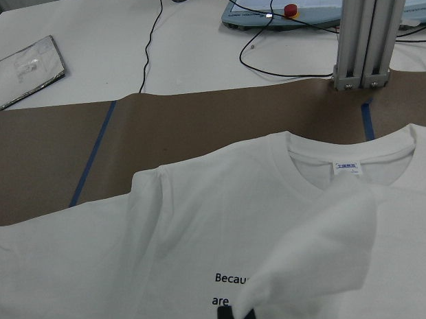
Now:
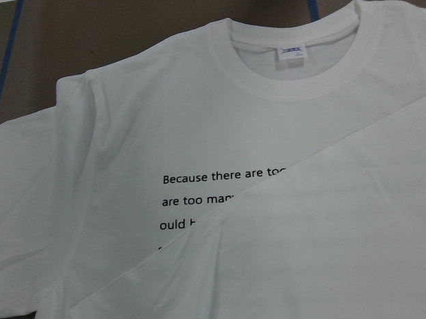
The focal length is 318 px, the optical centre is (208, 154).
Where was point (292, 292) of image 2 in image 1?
out of view
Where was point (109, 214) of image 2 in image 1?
[161, 304]
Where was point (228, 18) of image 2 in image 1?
[287, 131]
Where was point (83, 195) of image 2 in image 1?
[140, 281]
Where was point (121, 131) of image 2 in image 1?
[181, 224]
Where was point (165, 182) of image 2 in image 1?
[217, 279]
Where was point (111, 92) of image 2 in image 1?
[177, 187]
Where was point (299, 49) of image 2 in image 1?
[354, 165]
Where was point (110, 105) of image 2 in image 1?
[175, 198]
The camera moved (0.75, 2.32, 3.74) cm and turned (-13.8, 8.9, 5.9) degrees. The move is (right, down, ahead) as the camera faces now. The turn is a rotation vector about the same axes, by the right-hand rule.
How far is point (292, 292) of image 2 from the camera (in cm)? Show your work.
In image 1: out of view, so can't triangulate
Estimated depth ~ 27.1 cm
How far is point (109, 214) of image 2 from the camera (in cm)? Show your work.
In image 1: (161, 304)
Lens distortion: small
Corrected for the turn = (161, 304) rotated by (13.8, -8.9, -5.9) degrees = (126, 228)
Disparity in x = 126 - 109 = 17 px
Pixels from centre = 126 - 208 = -82 px
Depth = (focal length * move right - pixels from centre * move ahead) / disparity = (318 * 0.75 - (-82) * 3.74) / 17 = (238.5 - (-306.68)) / 17 = 545.18 / 17 = 32.1 cm
